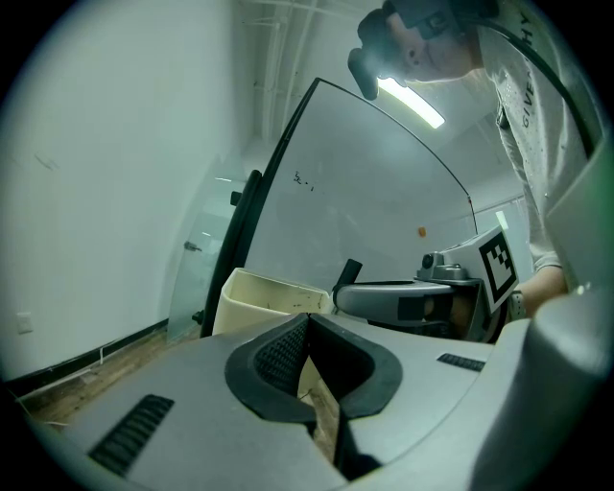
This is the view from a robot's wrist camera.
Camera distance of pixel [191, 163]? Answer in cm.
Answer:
Maybe 124.2 centimetres.
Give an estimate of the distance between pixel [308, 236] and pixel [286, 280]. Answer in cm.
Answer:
Straight line: 8.8 centimetres.
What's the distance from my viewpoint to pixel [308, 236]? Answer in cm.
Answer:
Estimated at 26.4 centimetres.
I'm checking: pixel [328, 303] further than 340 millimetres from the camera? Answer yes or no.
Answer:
No.
